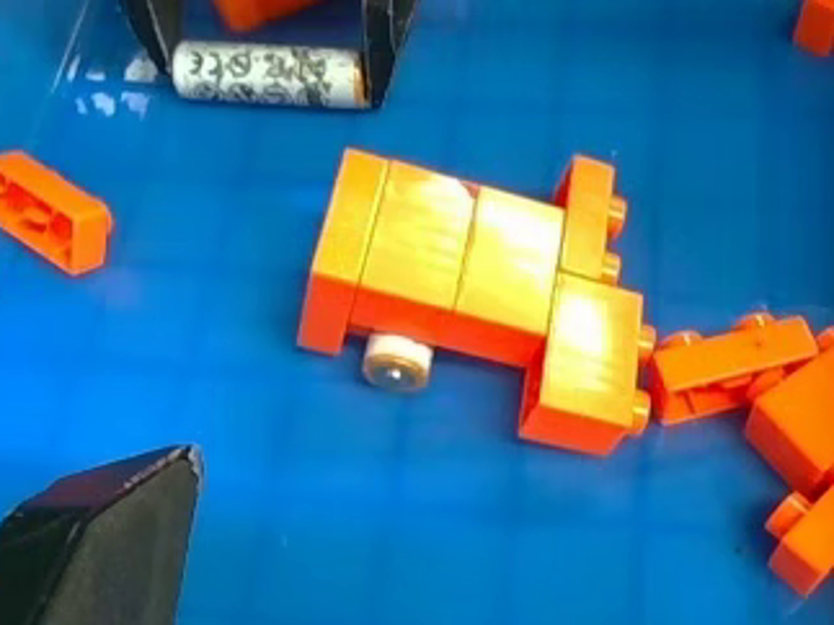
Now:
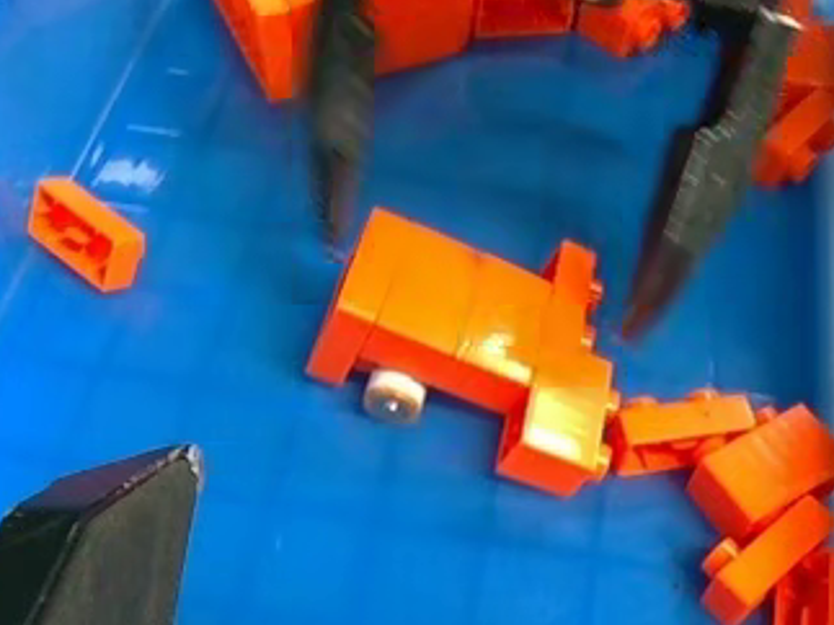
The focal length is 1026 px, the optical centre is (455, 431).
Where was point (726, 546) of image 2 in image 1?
[793, 501]
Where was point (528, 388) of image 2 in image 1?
[543, 338]
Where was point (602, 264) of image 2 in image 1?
[624, 177]
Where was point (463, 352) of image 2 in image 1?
[463, 304]
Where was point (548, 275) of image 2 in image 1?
[559, 199]
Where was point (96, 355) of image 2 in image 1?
[72, 347]
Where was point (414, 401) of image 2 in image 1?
[418, 365]
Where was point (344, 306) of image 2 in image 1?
[321, 268]
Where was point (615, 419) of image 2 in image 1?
[651, 361]
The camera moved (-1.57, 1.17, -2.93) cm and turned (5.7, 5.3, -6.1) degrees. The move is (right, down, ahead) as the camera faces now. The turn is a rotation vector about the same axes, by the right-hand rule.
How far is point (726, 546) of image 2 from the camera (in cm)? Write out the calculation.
In image 1: (793, 501)
Lens distortion: small
Without the rotation = (793, 501) rotated by (-5.7, -5.3, 6.1) degrees = (680, 632)
Disparity in y = 632 - 546 = 86 px
Pixels from centre = 632 - 431 = 201 px
Depth = (focal length * move down - pixels from centre * move ahead) / disparity = (1026 * 1.17 - 201 * (-2.93)) / 86 = (1200.42 - (-588.93)) / 86 = 1789.35 / 86 = 20.8 cm
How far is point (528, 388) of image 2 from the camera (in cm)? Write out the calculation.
In image 1: (543, 338)
Lens distortion: small
Without the rotation = (543, 338) rotated by (-5.7, -5.3, 6.1) degrees = (452, 445)
Disparity in x = 452 - 528 = -76 px
Pixels from centre = 452 - 455 = -3 px
Depth = (focal length * move right - pixels from centre * move ahead) / disparity = (1026 * (-1.57) - (-3) * (-2.93)) / (-76) = (-1610.82 - 8.79) / (-76) = -1619.61 / (-76) = 21.3 cm
